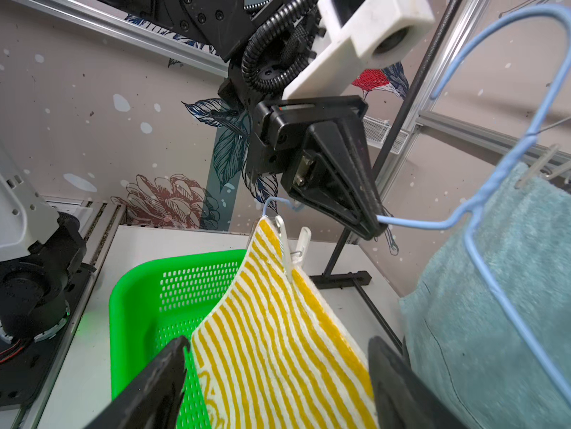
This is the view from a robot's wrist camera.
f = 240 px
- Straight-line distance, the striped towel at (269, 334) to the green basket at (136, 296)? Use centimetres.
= 21.6
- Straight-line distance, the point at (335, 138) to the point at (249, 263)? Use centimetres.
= 18.4
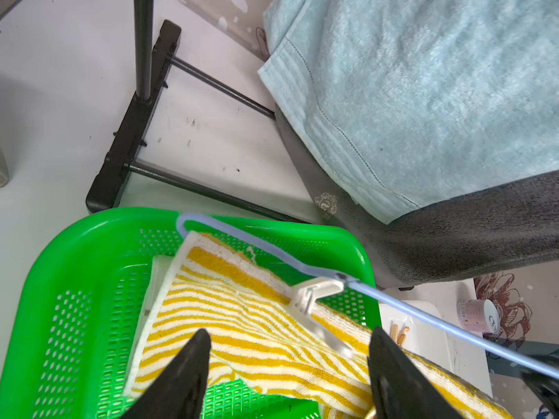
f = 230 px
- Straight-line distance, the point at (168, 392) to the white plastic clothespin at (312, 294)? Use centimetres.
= 9.5
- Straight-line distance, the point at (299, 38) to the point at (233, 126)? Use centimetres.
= 17.4
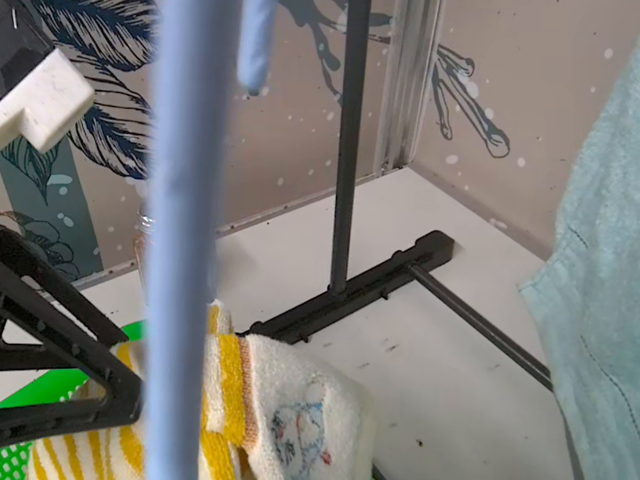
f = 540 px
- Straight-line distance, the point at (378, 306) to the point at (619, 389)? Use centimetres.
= 27.6
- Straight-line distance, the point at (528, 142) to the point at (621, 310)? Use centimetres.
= 40.0
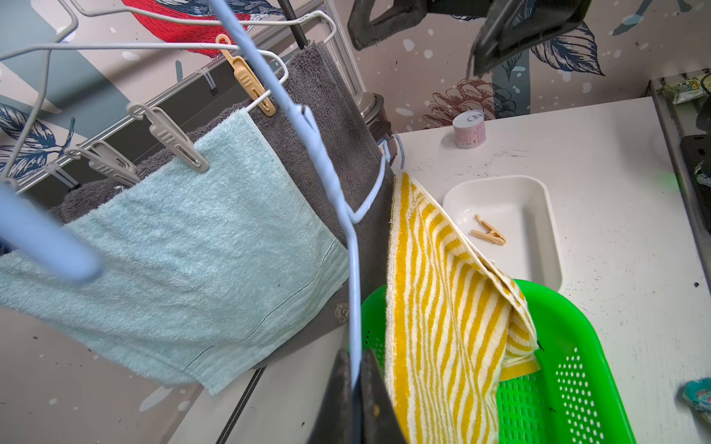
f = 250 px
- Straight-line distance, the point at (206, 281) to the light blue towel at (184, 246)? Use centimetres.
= 4.8
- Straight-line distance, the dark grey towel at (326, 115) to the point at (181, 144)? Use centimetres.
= 14.7
